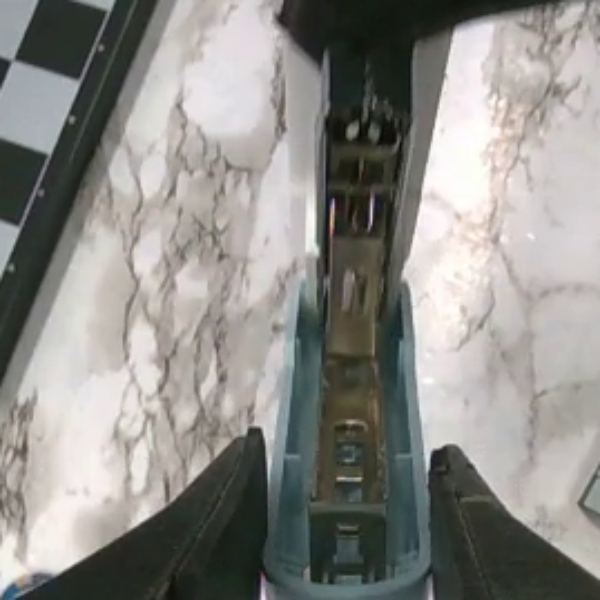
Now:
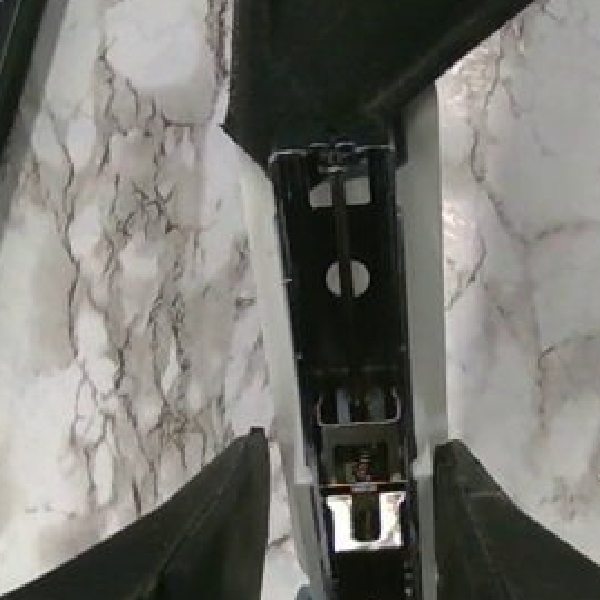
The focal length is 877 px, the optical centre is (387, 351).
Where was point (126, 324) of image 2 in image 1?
[174, 336]
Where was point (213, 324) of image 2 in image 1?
[250, 344]
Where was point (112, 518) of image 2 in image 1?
[143, 506]
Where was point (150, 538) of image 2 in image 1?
on the gripper
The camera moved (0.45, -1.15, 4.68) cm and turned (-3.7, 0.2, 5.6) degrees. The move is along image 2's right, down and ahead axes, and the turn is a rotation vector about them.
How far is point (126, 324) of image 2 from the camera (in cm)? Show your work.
Same point in image 1: (174, 336)
Lens distortion: small
With the camera's turn undone = (174, 336) rotated by (3.7, -0.2, -5.6) degrees = (167, 300)
Parallax in x = 167 - 126 = 41 px
Pixels from centre = 167 - 387 = -220 px
Depth = (focal length * move right - pixels from centre * move ahead) / parallax = (877 * 0.45 - (-220) * 4.68) / 41 = (394.65 - (-1029.6)) / 41 = 1424.25 / 41 = 34.7 cm
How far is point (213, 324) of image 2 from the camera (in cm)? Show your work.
Same point in image 1: (250, 344)
Lens distortion: small
With the camera's turn undone = (250, 344) rotated by (3.7, -0.2, -5.6) degrees = (244, 301)
Parallax in x = 244 - 213 = 31 px
Pixels from centre = 244 - 387 = -143 px
Depth = (focal length * move right - pixels from centre * move ahead) / parallax = (877 * 0.45 - (-143) * 4.68) / 31 = (394.65 - (-669.24)) / 31 = 1063.89 / 31 = 34.3 cm
